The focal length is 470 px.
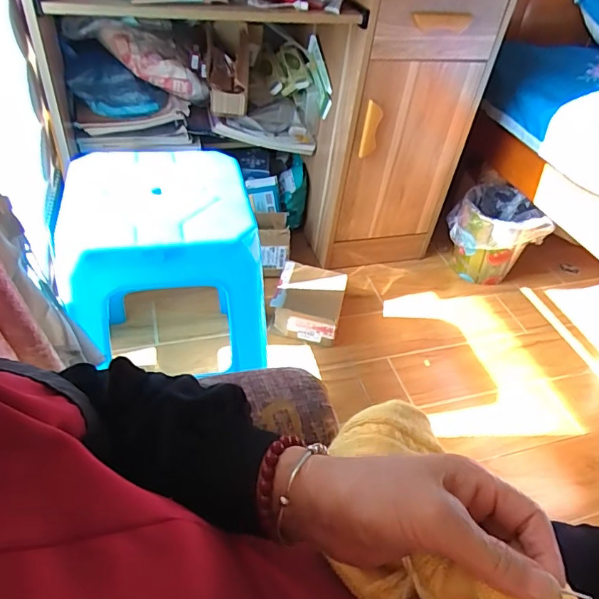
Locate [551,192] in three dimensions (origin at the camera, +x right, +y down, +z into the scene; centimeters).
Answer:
(66.2, -28.1, 124.4)

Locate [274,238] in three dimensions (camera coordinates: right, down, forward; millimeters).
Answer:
(-65, -161, 1255)

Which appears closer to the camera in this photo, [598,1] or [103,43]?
[103,43]

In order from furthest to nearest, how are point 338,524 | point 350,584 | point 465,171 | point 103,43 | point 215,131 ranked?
point 465,171 > point 215,131 > point 103,43 > point 350,584 > point 338,524

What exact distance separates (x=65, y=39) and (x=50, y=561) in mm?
1099

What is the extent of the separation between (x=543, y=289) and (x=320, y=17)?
1.037 metres

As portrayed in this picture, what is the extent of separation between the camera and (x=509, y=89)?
126.6 centimetres

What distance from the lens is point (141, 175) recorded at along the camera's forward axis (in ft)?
2.709

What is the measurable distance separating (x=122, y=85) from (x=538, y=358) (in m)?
1.203

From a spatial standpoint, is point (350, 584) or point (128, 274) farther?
point (128, 274)

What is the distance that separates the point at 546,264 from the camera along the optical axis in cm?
154.9

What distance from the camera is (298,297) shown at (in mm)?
1192

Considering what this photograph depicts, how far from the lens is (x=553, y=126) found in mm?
1162

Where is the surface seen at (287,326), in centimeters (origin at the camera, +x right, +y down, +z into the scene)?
(-2.9, 6.5, 116.2)

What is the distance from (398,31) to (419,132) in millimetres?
262

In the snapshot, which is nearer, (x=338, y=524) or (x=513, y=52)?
(x=338, y=524)

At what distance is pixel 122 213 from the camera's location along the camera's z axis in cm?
84.0

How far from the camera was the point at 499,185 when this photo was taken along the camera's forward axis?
1.464 metres

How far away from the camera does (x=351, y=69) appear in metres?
1.052

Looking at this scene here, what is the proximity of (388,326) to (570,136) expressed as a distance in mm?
629

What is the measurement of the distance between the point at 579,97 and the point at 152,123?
3.378 feet

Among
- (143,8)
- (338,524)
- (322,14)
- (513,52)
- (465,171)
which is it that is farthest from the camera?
(465,171)

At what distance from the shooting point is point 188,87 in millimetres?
1083
